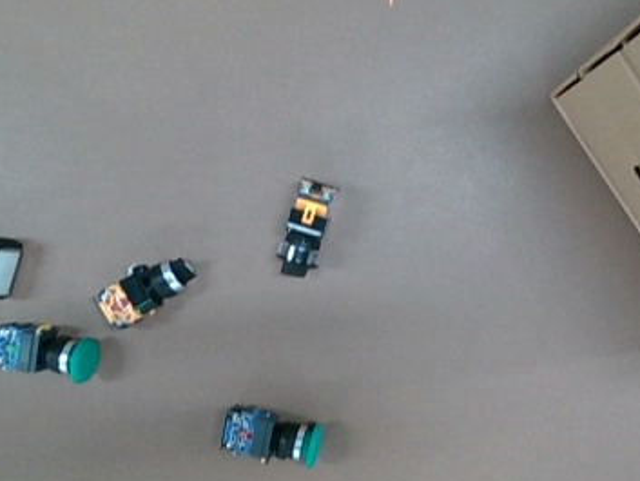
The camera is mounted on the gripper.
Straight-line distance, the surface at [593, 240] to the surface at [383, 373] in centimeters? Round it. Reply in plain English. The distance is about 20 centimeters.
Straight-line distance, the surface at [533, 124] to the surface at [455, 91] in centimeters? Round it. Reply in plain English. The distance is about 7 centimeters.
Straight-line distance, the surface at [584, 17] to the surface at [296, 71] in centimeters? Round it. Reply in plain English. The distance is about 23 centimeters.
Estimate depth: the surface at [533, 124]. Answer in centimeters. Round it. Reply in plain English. Its depth is about 56 centimeters.
